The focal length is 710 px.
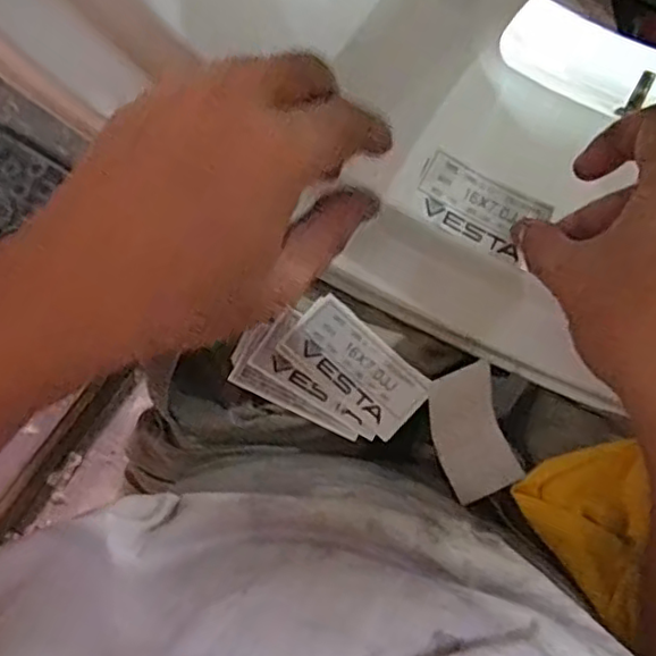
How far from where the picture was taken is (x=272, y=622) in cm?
24.8

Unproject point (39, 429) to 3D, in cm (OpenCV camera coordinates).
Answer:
(-32.6, 11.5, 80.5)

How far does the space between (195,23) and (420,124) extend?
12.4 centimetres

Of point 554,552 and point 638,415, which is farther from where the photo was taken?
point 554,552

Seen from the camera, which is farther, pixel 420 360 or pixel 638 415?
pixel 420 360

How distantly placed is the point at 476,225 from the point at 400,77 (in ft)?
0.269

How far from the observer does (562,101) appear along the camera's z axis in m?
0.374

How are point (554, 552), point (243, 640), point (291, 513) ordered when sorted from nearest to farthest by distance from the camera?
point (243, 640) < point (291, 513) < point (554, 552)

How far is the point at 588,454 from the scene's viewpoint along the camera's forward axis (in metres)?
0.349

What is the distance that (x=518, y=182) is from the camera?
37.3 cm

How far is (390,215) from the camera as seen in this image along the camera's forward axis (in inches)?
14.54

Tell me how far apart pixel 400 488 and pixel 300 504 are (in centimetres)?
7.4

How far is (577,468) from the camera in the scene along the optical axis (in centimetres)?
34.7

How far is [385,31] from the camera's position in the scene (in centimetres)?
34.6

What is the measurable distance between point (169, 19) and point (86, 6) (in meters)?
0.031

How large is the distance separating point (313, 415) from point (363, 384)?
30 mm

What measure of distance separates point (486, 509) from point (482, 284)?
118mm

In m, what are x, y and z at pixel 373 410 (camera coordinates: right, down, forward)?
(0.023, 0.042, 0.360)

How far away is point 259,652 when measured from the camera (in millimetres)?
240

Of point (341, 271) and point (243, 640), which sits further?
point (341, 271)

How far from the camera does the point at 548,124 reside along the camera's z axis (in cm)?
37.5

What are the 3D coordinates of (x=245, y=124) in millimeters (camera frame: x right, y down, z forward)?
(-26, -64, 231)

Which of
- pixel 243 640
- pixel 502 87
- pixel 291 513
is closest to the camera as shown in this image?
pixel 243 640
